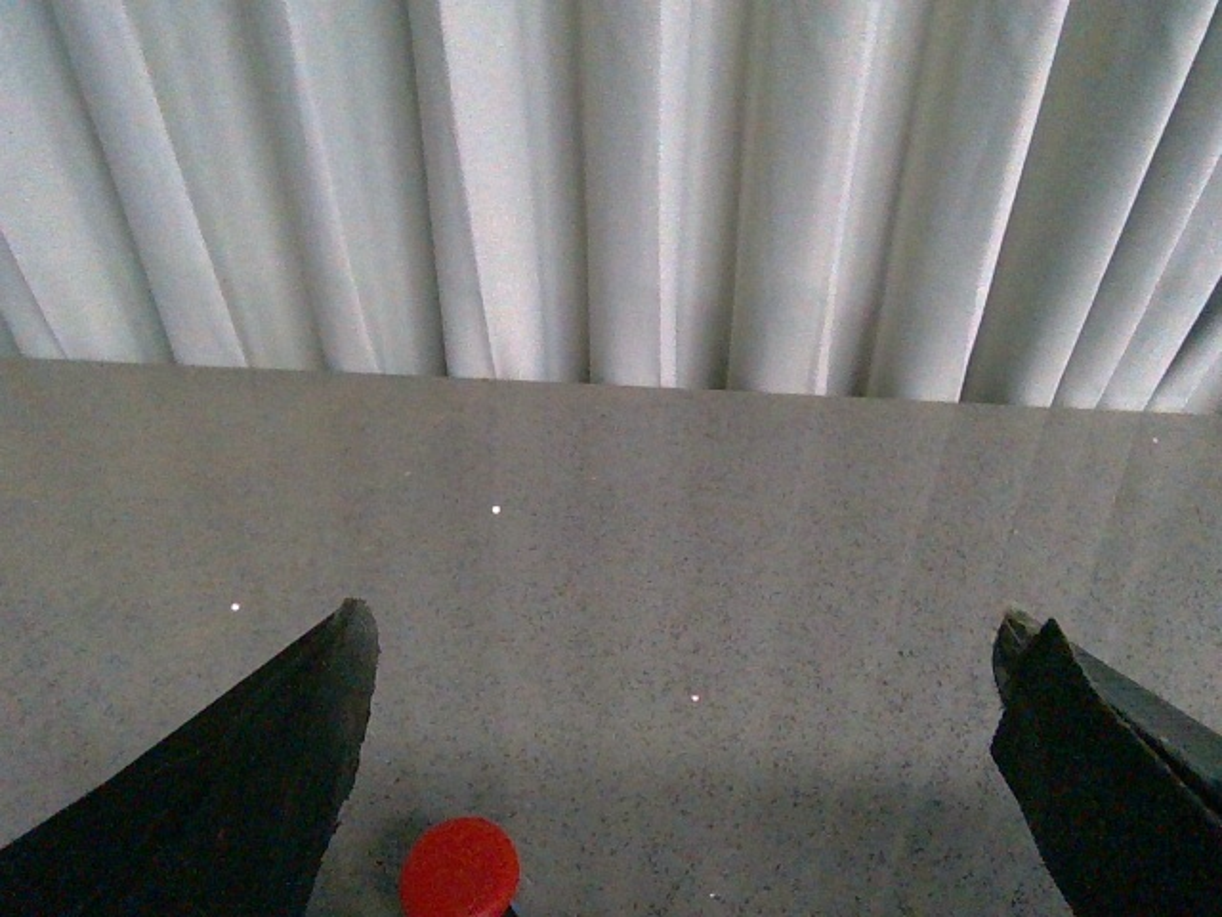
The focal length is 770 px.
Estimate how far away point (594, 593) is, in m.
0.466
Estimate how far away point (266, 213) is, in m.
0.656
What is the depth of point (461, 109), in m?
0.560
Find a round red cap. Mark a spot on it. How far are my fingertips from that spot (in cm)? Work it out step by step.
Where the fingertips would meet: pixel (677, 630), depth ≈ 10.2 cm
Round red cap: pixel (461, 870), depth ≈ 24.6 cm
Ahead = object depth - fingertip depth = 24.6 - 10.2 = 14.4 cm
Right of the fingertips ≈ -5.7 cm
Down from the fingertips ≈ 10.9 cm
Total distance = √(ahead² + right² + down²) = √(14.4² + (-5.7)² + 10.9²) = 18.9 cm
